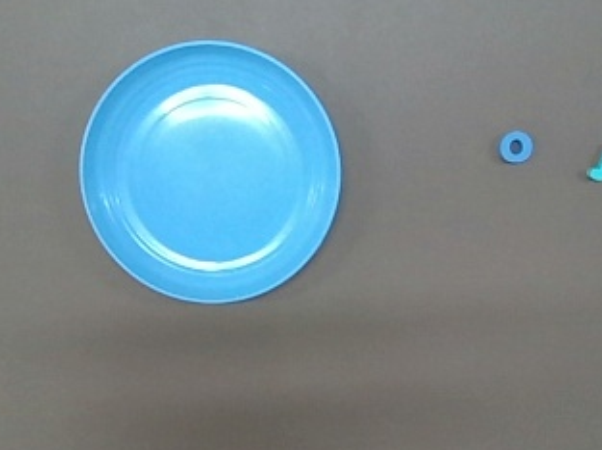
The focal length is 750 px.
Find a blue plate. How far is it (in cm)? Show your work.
Location: (210, 156)
Opposite edges: (210, 41), (210, 302)
Size in pixels = 302 - 41 = 261 px
Actual size ≈ 19.7 cm
Depth = focal length · actual size / size in pixels = 750 · 19.7 / 261 = 56.6 cm
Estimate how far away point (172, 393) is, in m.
0.61
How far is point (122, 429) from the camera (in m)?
0.62
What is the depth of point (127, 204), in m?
0.58
